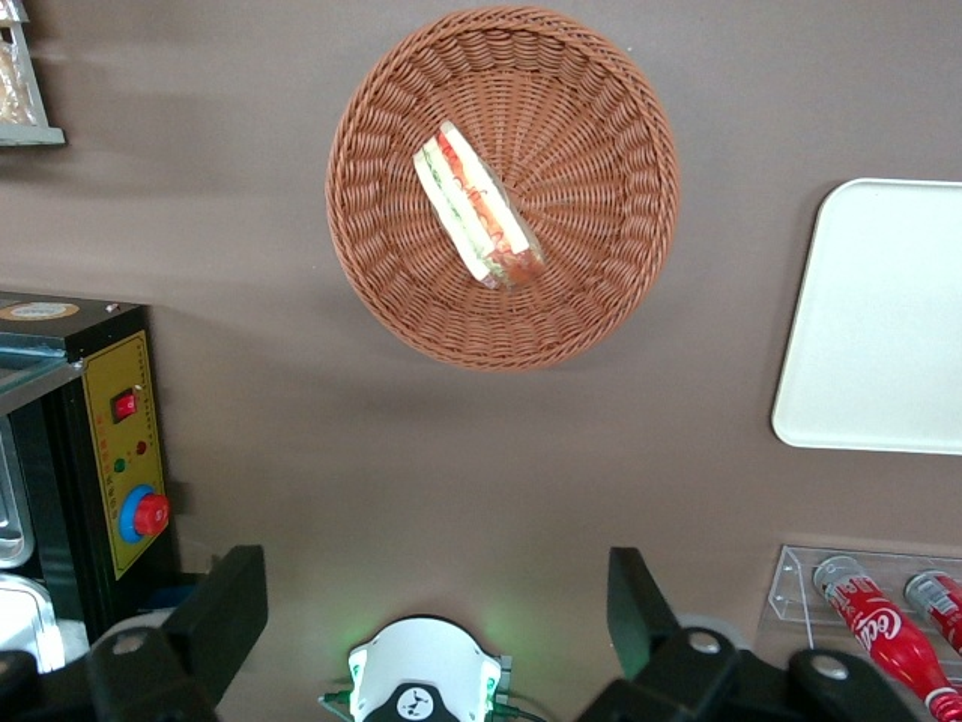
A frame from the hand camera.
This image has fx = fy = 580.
Determine whether the basket @ x=600, y=285 must be displaced right or left in the image frame to align with the gripper. -> left
what move in the camera's directions, left/right, up/down and forward/back, gets the basket @ x=600, y=285 to where the sandwich @ x=477, y=209 is? -> left 0.111m / up 0.044m / back 0.087m
